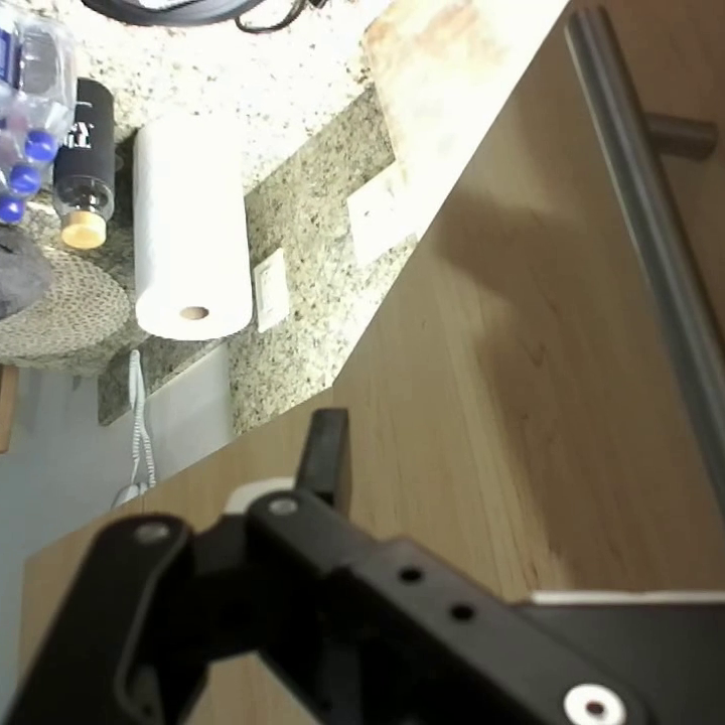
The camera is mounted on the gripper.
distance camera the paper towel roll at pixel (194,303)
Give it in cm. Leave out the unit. 99.9
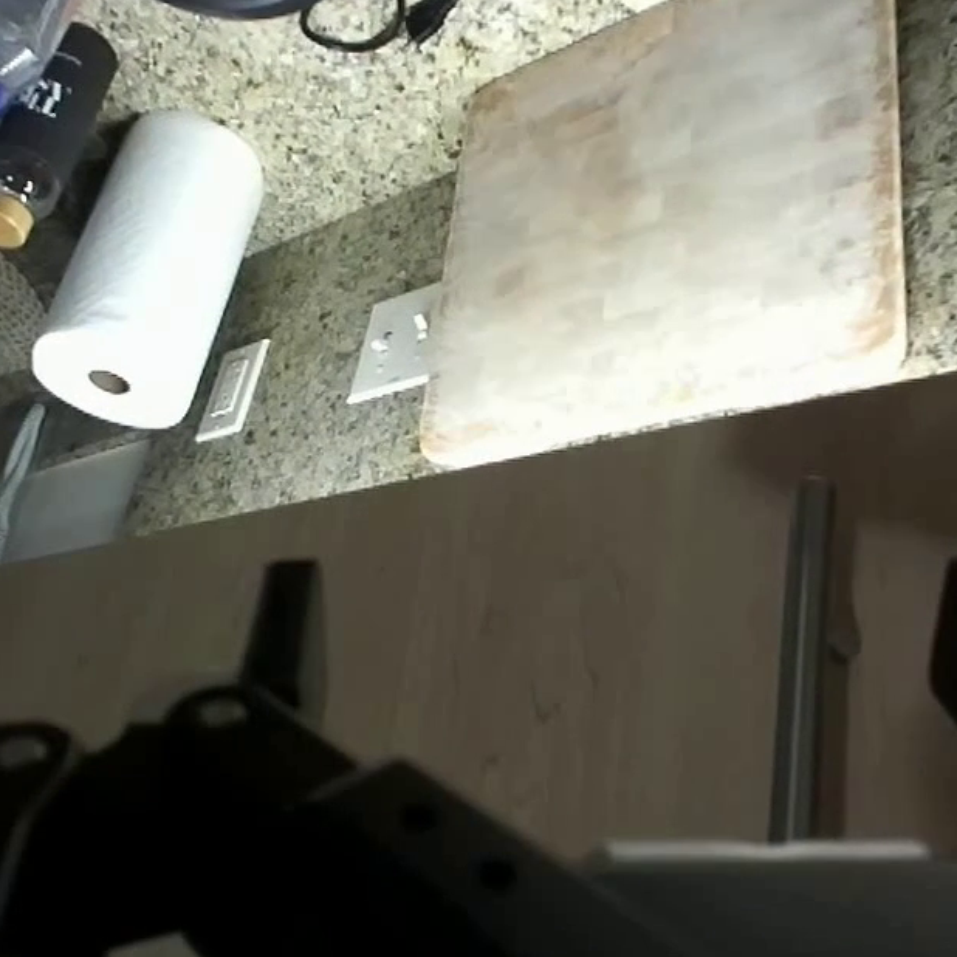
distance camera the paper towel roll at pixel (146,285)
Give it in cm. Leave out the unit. 108.3
